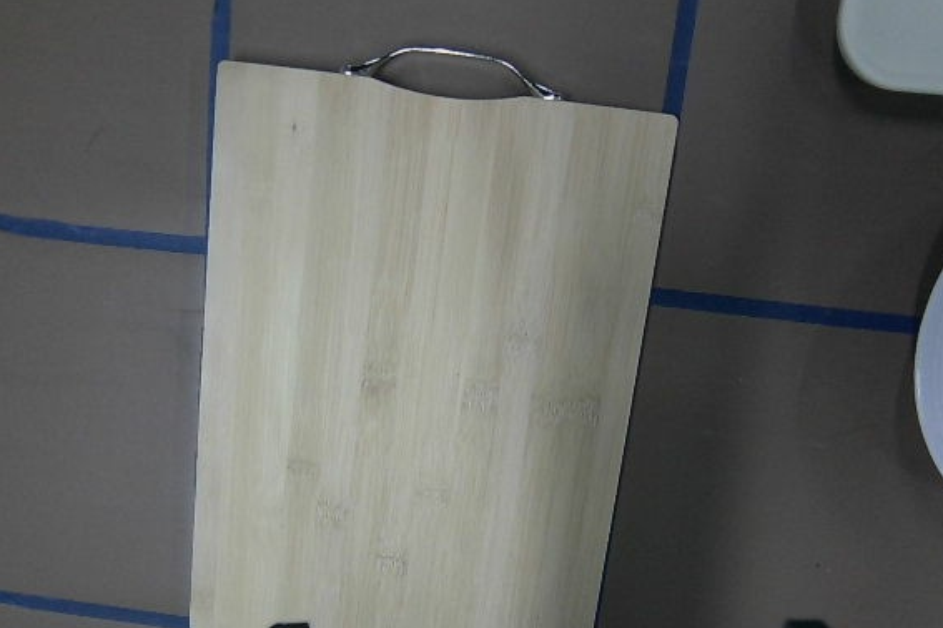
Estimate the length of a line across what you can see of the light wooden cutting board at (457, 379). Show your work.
Physical size: about 24.1 cm
Edges: (204, 346), (628, 402)
Apparent size = sqrt((628 - 204)^2 + (402 - 346)^2) = 428 px
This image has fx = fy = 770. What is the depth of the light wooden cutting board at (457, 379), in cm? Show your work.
Depth = focal length * physical size / apparent size = 770 * 24.1 / 428 = 43.4 cm
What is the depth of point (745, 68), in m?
0.40
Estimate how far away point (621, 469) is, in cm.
44.4
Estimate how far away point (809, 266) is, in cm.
41.6
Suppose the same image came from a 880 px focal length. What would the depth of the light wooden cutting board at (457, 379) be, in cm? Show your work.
Depth = focal length * physical size / apparent size = 880 * 24.1 / 428 = 49.6 cm
